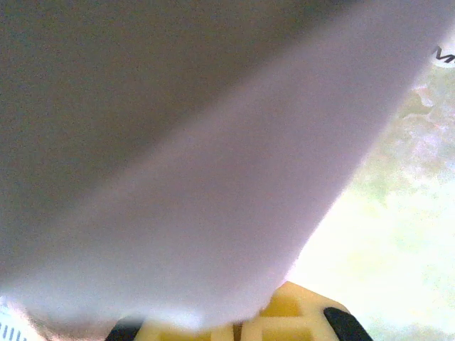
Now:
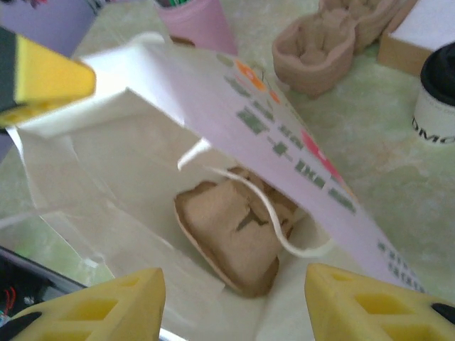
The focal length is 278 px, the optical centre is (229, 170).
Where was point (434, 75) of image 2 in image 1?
out of view
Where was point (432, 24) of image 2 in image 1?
out of view
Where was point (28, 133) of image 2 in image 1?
moved
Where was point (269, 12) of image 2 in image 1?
out of view
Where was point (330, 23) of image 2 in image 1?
out of view
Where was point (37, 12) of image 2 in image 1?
out of view
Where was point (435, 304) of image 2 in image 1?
on the gripper
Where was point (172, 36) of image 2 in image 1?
out of view
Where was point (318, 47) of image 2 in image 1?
out of view
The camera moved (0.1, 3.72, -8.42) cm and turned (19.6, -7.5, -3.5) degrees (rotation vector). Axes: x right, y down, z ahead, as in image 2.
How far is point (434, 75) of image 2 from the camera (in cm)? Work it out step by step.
Match in image 1: out of view, so can't triangulate
Estimated depth ~ 29.3 cm
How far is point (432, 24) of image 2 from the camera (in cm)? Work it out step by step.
Match in image 1: out of view, so can't triangulate
Estimated depth ~ 42.2 cm
